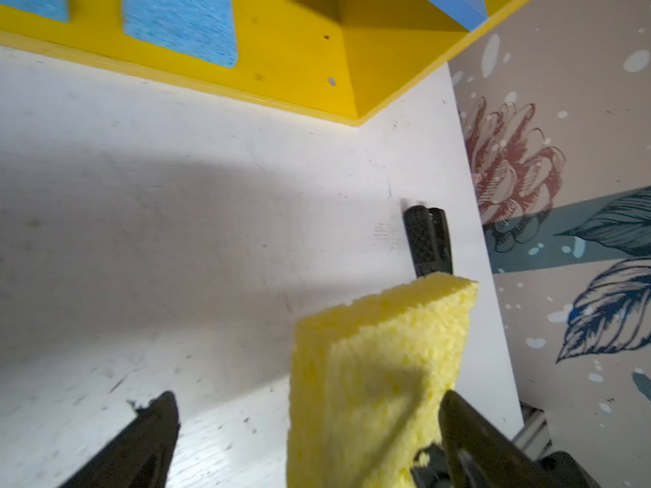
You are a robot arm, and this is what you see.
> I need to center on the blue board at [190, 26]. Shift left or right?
left
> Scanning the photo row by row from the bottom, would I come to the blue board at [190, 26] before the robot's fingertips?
no
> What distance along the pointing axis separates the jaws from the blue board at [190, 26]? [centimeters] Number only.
18.4
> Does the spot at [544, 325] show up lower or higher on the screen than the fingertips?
higher
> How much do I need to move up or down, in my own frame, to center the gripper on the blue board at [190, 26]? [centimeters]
up 12.7
